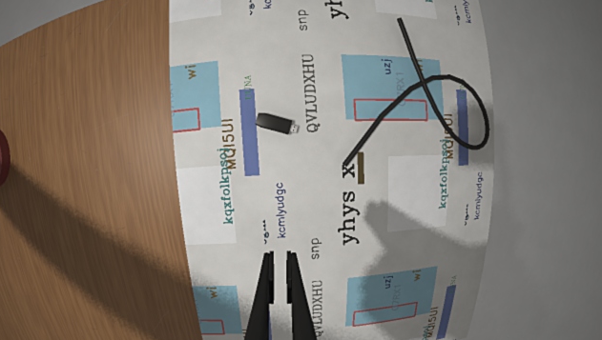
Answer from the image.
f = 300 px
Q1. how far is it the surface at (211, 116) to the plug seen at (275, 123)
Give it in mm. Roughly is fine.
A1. 67

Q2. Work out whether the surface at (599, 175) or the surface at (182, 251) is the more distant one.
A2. surface at (599, 175)

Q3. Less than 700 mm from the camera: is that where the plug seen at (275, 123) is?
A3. yes

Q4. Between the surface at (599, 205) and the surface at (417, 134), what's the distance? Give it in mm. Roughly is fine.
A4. 2227

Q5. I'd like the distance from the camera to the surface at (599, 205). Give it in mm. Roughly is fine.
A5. 1365

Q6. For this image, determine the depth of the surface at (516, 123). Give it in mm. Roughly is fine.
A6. 1220

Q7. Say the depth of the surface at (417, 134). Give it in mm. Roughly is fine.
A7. 323

